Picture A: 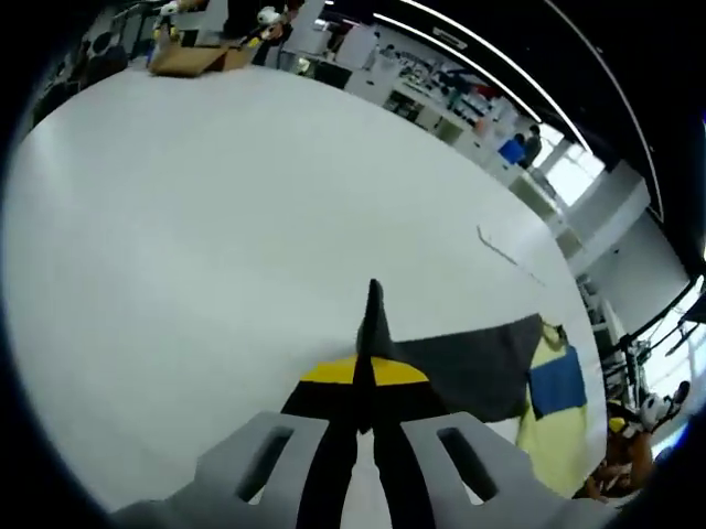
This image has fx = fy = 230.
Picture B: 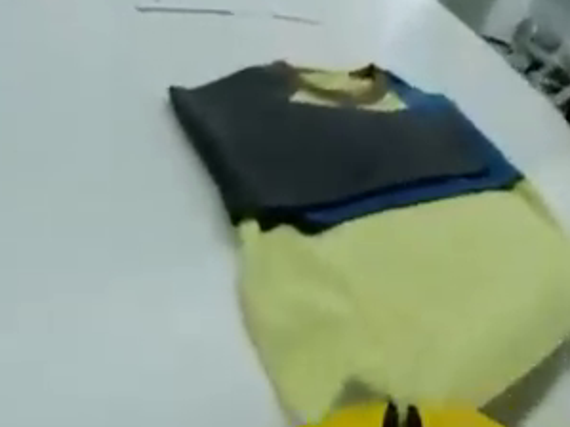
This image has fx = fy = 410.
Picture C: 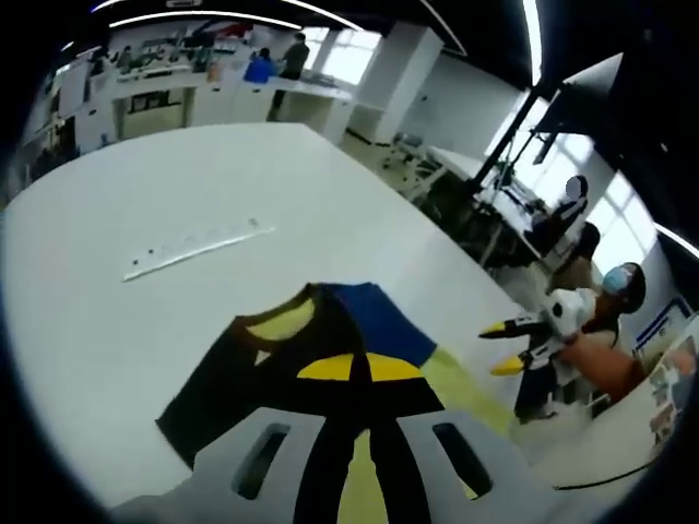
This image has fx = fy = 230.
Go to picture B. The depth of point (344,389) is 209 millimeters.
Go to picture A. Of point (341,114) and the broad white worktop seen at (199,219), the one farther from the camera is point (341,114).
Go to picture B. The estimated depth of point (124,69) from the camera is 346 millimeters.
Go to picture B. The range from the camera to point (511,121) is 524 millimeters.
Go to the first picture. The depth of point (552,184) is 3678 millimeters.
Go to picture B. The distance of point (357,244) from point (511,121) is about 404 millimeters.
